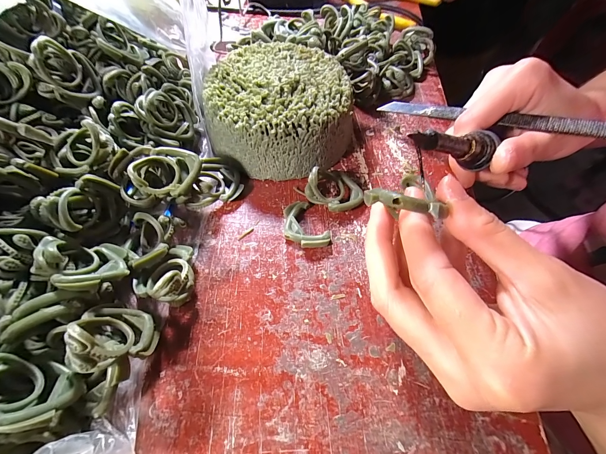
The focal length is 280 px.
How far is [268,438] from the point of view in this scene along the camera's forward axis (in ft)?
0.40

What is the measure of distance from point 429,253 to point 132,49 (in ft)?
0.86

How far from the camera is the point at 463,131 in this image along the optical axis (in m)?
0.17

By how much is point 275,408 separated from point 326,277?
0.227 feet

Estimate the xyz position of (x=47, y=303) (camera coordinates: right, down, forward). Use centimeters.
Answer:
(-11.3, 3.4, 12.2)

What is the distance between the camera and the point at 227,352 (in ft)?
0.46

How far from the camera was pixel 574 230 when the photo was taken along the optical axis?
0.28 meters

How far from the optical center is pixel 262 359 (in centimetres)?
13.8

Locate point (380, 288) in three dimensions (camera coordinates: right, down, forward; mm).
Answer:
(34, 27, 122)

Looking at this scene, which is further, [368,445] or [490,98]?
[490,98]

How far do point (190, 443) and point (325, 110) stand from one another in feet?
0.62

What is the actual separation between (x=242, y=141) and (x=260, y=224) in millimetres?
55

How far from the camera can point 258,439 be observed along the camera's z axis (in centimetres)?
12.2

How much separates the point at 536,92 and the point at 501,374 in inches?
6.36

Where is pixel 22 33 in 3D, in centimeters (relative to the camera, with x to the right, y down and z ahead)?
(-18.0, -12.4, 17.7)

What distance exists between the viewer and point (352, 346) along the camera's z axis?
142 mm

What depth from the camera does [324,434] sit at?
4.84 inches

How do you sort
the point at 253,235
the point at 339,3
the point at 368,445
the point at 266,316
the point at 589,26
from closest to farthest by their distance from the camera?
the point at 368,445
the point at 266,316
the point at 253,235
the point at 339,3
the point at 589,26

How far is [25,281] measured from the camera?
131 mm

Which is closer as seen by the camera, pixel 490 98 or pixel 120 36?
pixel 490 98

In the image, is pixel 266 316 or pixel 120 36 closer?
pixel 266 316

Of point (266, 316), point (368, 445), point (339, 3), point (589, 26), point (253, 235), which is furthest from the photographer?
point (589, 26)

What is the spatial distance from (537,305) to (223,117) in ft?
0.59
